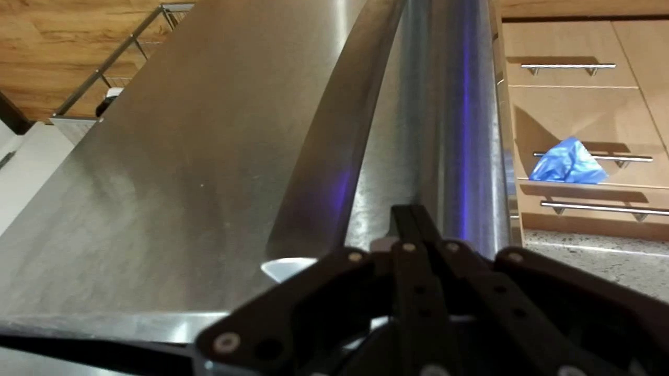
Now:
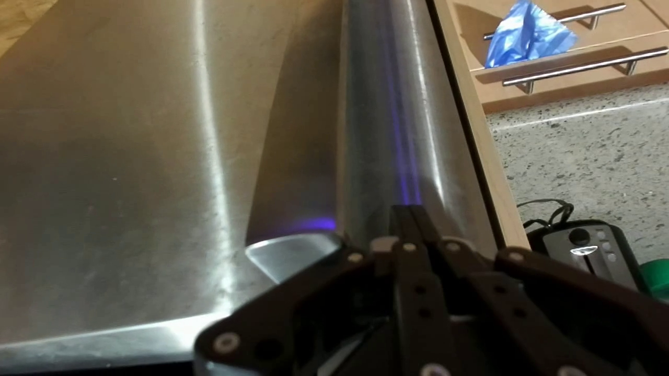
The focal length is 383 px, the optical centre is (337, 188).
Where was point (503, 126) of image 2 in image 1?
[533, 242]
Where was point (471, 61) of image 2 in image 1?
[519, 168]
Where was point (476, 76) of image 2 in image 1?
[520, 185]
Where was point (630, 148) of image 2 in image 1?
[626, 277]
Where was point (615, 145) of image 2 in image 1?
[615, 273]
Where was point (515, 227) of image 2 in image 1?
hidden
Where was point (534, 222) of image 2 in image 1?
hidden
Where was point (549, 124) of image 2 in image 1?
[568, 249]
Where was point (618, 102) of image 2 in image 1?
[624, 248]
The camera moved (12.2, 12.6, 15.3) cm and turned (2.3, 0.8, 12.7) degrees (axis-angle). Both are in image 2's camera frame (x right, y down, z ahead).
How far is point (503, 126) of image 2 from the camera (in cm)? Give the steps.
Same point in image 1: (533, 242)
Lens distortion: small
With the camera's turn undone = (533, 242) rotated by (-2.3, -0.8, -12.7) degrees = (536, 213)
Parallax in y = 213 − 126 = 87 px
Pixels from centre = 213 − 188 = 25 px
Depth = (focal length × move down − pixels from centre × move ahead) / parallax = (383 × 12.6 − 25 × 15.3) / 87 = (4825.8 − 382.5) / 87 = 4443.3 / 87 = 51.1 cm
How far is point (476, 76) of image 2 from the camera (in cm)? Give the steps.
Same point in image 1: (520, 185)
Lens distortion: small
With the camera's turn undone = (520, 185) rotated by (-2.3, -0.8, -12.7) degrees = (510, 161)
Parallax in y = 161 − 76 = 85 px
Pixels from centre = 161 − 188 = -27 px
Depth = (focal length × move down − pixels from centre × move ahead) / parallax = (383 × 12.6 − (-27) × 15.3) / 85 = (4825.8 − (-413.1)) / 85 = 5238.9 / 85 = 61.6 cm
